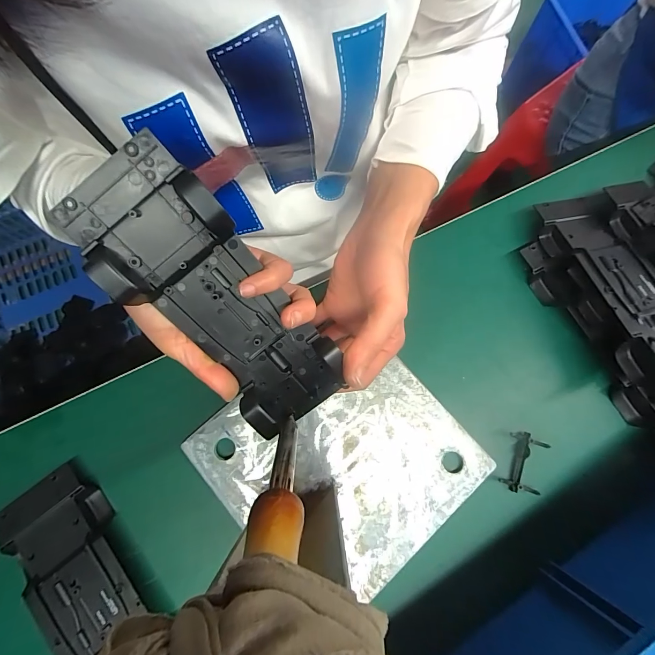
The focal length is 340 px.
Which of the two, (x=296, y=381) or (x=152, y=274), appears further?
(x=296, y=381)

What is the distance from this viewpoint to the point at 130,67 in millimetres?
174

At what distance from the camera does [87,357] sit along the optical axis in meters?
1.008

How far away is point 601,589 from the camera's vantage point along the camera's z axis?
9.17 inches

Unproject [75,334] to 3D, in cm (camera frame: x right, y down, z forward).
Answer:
(-75.9, 2.0, 103.1)

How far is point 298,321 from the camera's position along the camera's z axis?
0.204 m

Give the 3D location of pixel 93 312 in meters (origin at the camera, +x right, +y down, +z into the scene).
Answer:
(-0.724, -0.047, 1.060)

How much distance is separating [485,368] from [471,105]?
0.763 feet

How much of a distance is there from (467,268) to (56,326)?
1.220m

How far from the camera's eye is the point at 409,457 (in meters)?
0.298

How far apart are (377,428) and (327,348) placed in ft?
0.378

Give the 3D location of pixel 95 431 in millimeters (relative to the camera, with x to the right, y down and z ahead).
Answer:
(-206, 92, 304)

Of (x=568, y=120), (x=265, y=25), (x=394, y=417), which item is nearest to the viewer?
(x=265, y=25)

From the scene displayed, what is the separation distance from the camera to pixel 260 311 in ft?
0.743

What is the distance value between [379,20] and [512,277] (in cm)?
25.2

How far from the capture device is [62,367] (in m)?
1.007

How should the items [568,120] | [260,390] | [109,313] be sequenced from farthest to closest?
1. [109,313]
2. [568,120]
3. [260,390]

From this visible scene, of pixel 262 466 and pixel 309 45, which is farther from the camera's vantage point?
pixel 262 466

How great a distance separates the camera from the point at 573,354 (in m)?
0.323

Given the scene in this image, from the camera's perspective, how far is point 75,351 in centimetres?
100.4

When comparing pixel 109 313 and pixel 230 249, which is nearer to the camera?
pixel 230 249

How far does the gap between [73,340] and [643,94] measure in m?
1.383

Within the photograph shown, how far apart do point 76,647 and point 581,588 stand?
1.202ft
